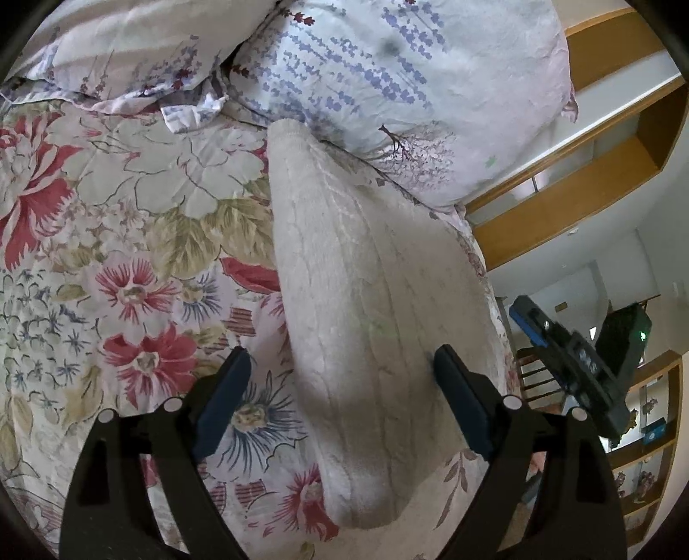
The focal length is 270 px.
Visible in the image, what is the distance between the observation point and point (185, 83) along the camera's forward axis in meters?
0.12

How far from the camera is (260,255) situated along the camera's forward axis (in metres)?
0.15

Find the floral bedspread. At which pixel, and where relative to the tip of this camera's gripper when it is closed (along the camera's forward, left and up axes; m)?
[129,241], offset (-0.032, 0.105, 0.055)

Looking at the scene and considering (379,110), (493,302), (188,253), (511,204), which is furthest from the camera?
(511,204)

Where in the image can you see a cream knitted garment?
[366, 302]

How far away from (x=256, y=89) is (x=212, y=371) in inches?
8.47

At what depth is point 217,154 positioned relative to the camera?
15.8 cm

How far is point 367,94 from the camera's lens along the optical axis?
0.20 metres

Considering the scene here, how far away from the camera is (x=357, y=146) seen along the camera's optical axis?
0.852 ft

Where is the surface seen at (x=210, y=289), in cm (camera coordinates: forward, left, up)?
(12.5, 6.8, -0.4)

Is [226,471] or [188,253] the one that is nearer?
[226,471]

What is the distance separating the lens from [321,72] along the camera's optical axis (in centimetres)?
17.1

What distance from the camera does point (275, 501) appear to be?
0.308ft

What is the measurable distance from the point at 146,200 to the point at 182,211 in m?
0.02

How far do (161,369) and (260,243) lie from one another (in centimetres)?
9.6

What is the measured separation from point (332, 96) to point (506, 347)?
1.752ft

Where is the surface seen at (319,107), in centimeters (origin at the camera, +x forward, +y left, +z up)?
(19.9, 2.0, 15.7)

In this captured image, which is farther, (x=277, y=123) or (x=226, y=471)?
(x=277, y=123)

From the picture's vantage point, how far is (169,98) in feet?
0.42
